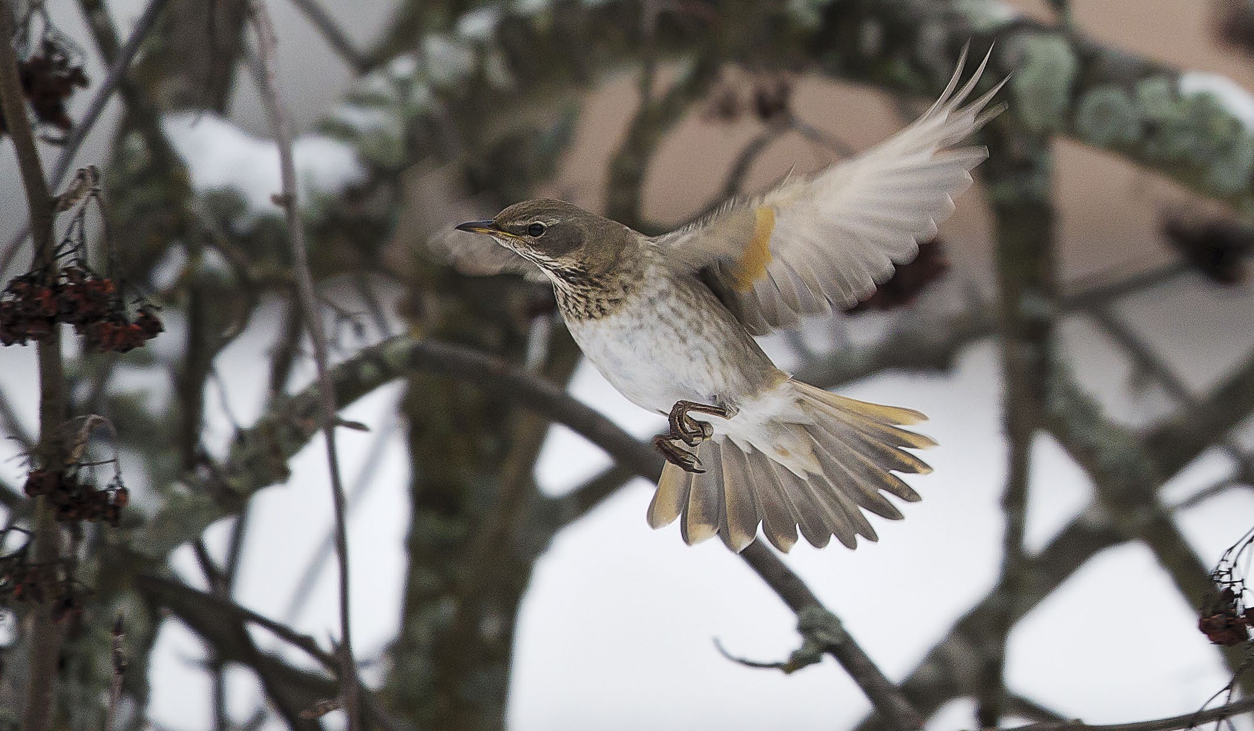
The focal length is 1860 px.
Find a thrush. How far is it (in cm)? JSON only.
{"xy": [737, 299], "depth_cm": 84.9}
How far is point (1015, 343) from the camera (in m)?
1.27
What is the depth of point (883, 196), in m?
0.77
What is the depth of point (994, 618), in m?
1.21
